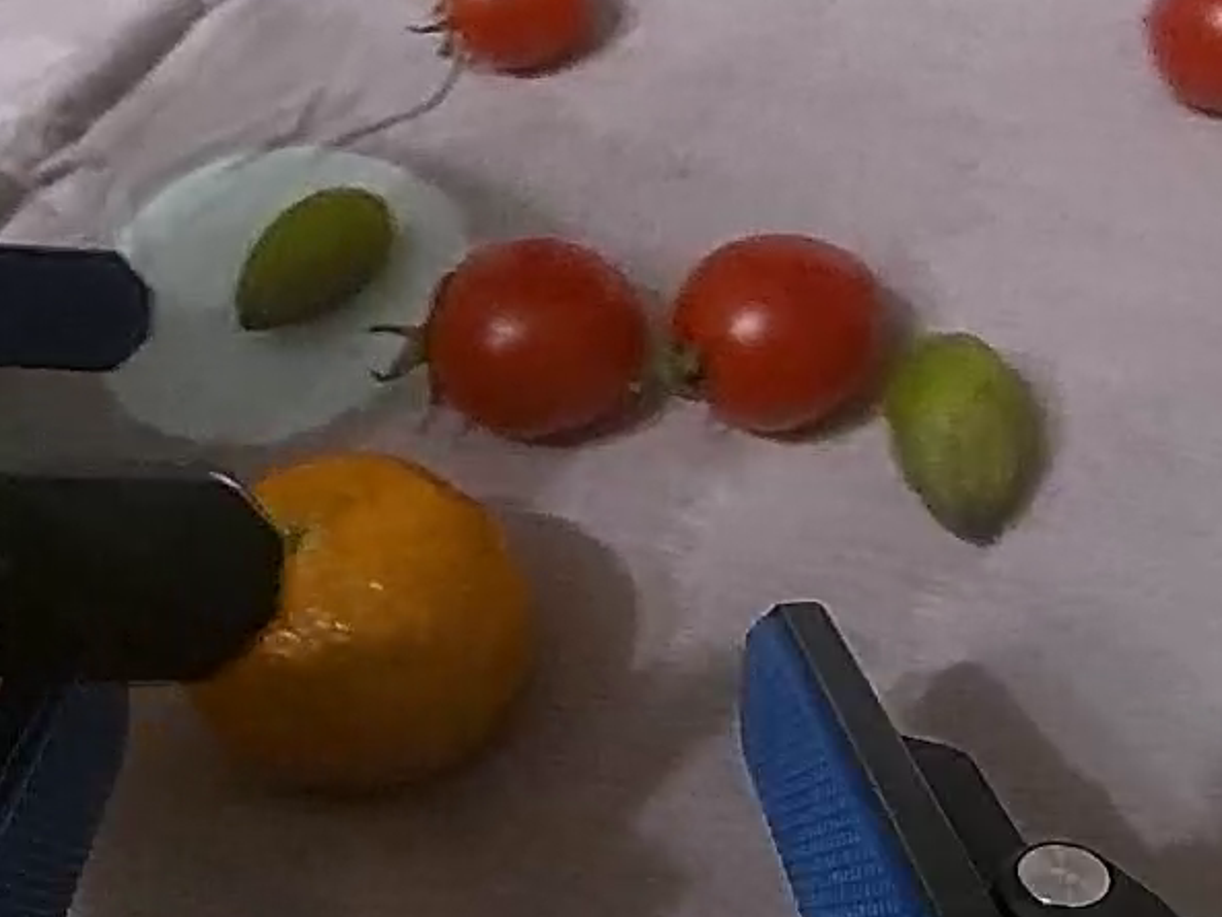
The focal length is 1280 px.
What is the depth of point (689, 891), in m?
0.130
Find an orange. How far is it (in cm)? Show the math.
Pixel: (386, 670)
Edge pixels: (325, 787), (426, 471)
Span in the image = √((426 − 325)² + (787 − 471)²) = 332 px
True span ≈ 3.9 cm
Depth = focal length × true span ÷ span in the image = 1280 × 3.9 ÷ 332 = 15.0 cm
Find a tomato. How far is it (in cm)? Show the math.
Pixel: (775, 316)
Edge pixels: (674, 334), (880, 334)
Span in the image = 880 − 674 = 206 px
True span ≈ 2.8 cm
Depth = focal length × true span ÷ span in the image = 1280 × 2.8 ÷ 206 = 17.4 cm
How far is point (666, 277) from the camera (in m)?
0.207
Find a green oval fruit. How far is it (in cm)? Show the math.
Pixel: (328, 242)
Edge pixels: (235, 304), (390, 211)
Span in the image = √((390 − 235)² + (304 − 211)²) = 181 px
True span ≈ 3.2 cm
Depth = focal length × true span ÷ span in the image = 1280 × 3.2 ÷ 181 = 22.6 cm
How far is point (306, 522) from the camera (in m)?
0.149
